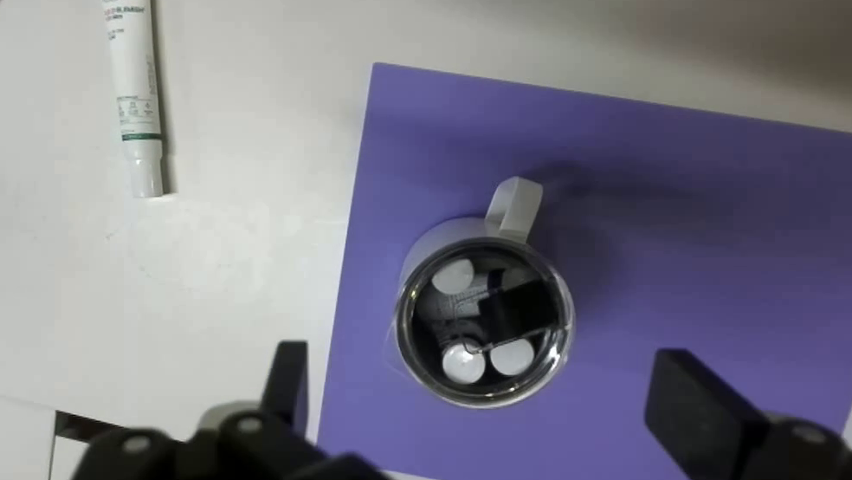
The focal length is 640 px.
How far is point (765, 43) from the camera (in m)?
0.358
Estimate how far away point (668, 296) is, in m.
0.394
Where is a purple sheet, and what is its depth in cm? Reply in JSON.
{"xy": [740, 266], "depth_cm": 38.7}
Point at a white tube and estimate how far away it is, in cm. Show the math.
Pixel: (134, 76)
Edges: (115, 89), (159, 86)
Size in pixels = √((159 - 115)² + (89 - 86)²) = 44 px
True size ≈ 2.5 cm
Distance = focal length · true size / size in pixels = 640 · 2.5 / 44 = 36.4 cm
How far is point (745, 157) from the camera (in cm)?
37.2
